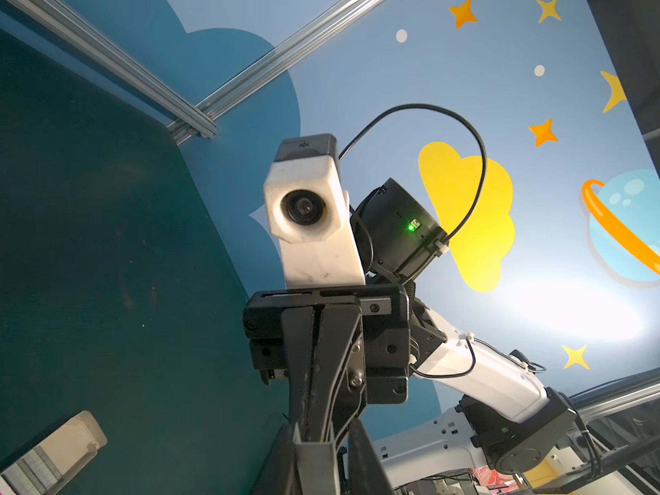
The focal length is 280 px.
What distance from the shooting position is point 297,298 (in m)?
0.164

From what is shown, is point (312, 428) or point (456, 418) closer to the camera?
point (312, 428)

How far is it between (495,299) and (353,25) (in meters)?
0.629

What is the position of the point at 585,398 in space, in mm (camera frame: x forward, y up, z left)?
(611, -312, -564)

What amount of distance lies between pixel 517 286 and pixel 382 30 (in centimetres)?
58.6

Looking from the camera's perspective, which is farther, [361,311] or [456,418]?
[456,418]

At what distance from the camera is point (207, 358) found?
0.435 metres

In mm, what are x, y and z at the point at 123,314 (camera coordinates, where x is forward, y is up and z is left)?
(334, -78, 258)

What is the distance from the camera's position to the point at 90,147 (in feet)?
1.339

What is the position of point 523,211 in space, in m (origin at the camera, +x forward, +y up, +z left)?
(0.607, 0.070, -0.411)

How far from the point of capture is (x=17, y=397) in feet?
0.703

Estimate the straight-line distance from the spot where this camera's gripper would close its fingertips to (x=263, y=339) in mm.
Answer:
88

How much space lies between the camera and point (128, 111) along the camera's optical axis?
53.7 centimetres

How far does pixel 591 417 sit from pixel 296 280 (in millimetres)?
792

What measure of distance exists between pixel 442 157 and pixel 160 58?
0.574m

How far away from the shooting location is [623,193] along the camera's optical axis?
595 millimetres

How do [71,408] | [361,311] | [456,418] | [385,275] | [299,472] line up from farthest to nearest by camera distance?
[456,418] → [71,408] → [385,275] → [361,311] → [299,472]

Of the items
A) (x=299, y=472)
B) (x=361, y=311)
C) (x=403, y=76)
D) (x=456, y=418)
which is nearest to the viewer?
(x=299, y=472)

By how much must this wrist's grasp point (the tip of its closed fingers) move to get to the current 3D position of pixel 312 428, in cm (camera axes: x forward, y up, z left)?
(1.3, -1.0, 0.3)

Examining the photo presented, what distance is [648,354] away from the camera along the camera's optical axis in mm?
614

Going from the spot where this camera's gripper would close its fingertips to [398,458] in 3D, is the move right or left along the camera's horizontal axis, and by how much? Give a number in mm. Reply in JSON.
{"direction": "right", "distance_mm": 100}

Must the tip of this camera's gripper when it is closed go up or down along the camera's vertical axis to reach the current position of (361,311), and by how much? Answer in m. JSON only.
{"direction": "up", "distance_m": 0.023}

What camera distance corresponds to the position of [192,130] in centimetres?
64.8

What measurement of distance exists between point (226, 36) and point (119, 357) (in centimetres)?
55.3

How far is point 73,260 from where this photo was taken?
30.7 centimetres

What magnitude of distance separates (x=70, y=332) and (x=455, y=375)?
1.307 ft

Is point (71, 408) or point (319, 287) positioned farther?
point (71, 408)
